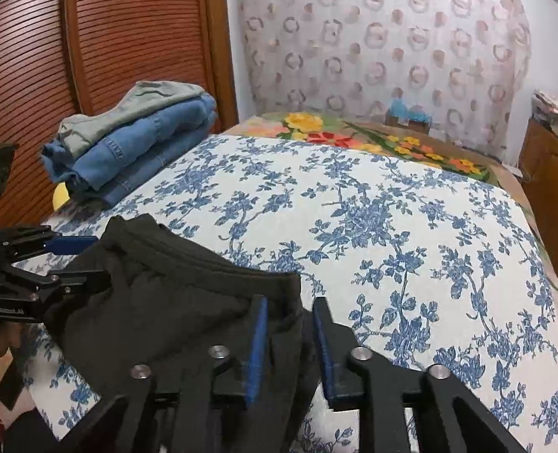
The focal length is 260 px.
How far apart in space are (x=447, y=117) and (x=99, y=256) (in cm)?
210.8

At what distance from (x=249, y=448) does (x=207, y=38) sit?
144.1 centimetres

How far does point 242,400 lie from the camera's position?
60 mm

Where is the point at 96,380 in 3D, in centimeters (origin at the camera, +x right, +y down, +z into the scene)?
(-13.2, 10.7, 12.5)

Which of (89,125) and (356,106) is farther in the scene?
(356,106)

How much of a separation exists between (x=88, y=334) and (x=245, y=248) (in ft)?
0.523

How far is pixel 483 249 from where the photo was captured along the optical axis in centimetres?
19.9

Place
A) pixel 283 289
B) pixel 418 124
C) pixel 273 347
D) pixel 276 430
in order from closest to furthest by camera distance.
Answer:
pixel 276 430 → pixel 273 347 → pixel 283 289 → pixel 418 124

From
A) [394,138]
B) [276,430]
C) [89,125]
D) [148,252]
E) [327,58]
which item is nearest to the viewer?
[276,430]

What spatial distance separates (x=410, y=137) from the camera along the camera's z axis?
113.8 cm

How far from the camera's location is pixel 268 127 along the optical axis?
1.223 meters

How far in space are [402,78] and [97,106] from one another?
187.7 cm

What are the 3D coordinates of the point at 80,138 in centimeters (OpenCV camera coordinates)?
(-26.3, -11.9, 25.2)

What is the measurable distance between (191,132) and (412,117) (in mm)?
1717

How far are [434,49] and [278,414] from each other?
208.8cm

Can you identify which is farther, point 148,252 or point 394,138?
point 394,138

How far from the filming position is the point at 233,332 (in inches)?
6.33

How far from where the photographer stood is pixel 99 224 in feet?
0.913

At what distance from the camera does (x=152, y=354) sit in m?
0.145

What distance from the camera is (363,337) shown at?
155 millimetres

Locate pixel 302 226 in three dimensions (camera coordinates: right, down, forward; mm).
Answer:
(22, 0, 244)

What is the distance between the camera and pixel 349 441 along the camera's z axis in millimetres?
104
